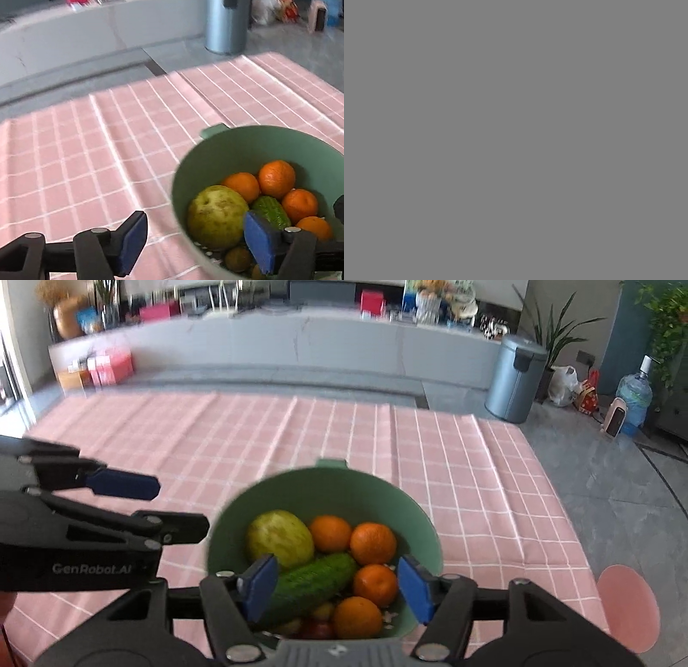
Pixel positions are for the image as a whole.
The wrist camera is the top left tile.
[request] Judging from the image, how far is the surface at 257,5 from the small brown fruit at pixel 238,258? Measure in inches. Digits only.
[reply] 80.9
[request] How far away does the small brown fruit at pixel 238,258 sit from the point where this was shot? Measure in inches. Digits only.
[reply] 10.6
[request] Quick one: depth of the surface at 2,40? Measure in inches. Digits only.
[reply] 54.5
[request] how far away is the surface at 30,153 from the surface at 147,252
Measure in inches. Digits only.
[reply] 10.3
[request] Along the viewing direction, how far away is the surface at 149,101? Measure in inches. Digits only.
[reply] 21.2
